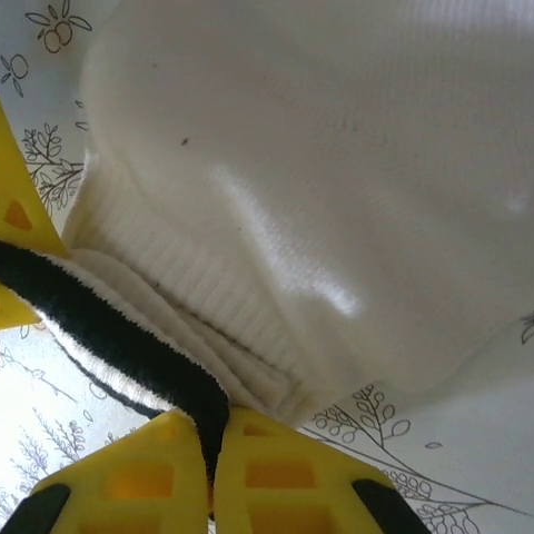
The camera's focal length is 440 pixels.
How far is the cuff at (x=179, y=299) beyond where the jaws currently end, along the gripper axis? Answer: 0.4 inches
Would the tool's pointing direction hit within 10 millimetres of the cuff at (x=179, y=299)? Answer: No
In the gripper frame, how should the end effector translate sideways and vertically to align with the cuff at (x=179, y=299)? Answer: Left by 0.3 inches, up by 1.0 inches
